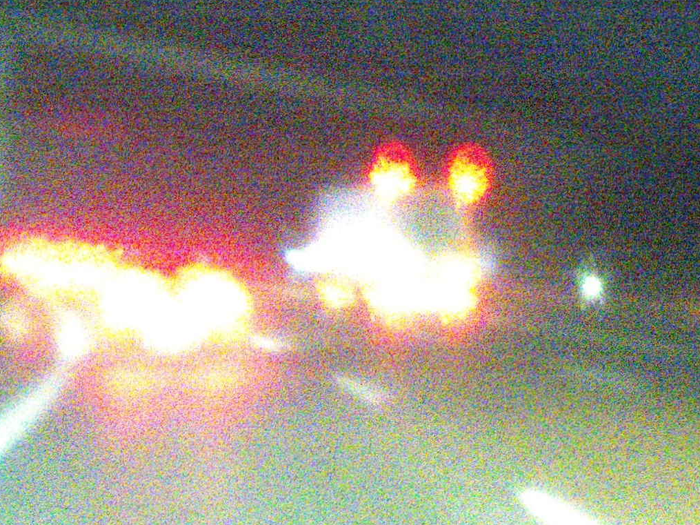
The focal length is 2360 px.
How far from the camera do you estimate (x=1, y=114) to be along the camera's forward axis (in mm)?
56235

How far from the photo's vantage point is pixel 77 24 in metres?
57.2

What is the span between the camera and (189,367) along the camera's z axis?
35372 mm

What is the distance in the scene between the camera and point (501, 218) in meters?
67.4

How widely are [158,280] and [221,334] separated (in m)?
1.24

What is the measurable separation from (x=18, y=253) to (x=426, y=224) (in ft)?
48.3

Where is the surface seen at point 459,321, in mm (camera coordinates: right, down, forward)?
(3112, 1664, 67241)

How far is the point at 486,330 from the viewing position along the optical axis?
221 feet

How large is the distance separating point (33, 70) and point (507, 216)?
1676cm

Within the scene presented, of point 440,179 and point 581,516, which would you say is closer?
point 581,516

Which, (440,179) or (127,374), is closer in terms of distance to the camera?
(127,374)

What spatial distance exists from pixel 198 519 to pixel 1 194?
138ft

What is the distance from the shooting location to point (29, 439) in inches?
870

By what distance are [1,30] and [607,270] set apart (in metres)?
21.9

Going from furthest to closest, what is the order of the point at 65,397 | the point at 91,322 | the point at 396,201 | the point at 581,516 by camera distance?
the point at 396,201 > the point at 91,322 > the point at 65,397 > the point at 581,516

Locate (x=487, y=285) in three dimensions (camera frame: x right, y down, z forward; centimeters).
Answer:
(389, 66, 6735)

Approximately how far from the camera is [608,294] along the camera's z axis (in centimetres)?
6925

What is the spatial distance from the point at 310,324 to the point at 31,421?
11991mm

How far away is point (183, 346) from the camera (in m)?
35.2

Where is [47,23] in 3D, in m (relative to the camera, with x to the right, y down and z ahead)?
(-7.20, -5.64, 56.12)

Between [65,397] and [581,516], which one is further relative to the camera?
[65,397]

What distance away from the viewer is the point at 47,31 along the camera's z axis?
56206 millimetres

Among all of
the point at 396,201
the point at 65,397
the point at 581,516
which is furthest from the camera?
the point at 396,201
